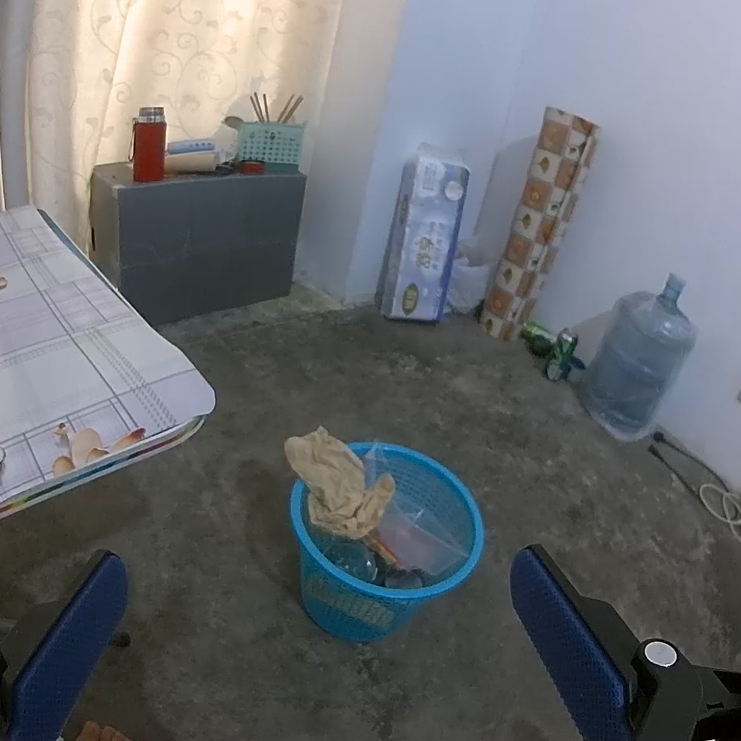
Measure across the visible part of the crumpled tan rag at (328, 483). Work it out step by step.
Real size ≈ 13.5 cm
Edges: (284, 452), (380, 520)
Apparent size = √((380 − 284)² + (520 − 452)²) = 118 px
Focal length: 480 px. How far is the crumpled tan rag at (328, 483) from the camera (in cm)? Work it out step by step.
Depth = focal length × real size ÷ apparent size = 480 × 13.5 ÷ 118 = 54.9 cm
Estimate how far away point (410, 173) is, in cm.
112.5
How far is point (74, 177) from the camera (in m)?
0.930
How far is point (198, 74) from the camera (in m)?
1.010
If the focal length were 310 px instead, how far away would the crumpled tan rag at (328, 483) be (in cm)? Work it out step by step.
Depth = focal length × real size ÷ apparent size = 310 × 13.5 ÷ 118 = 35.5 cm
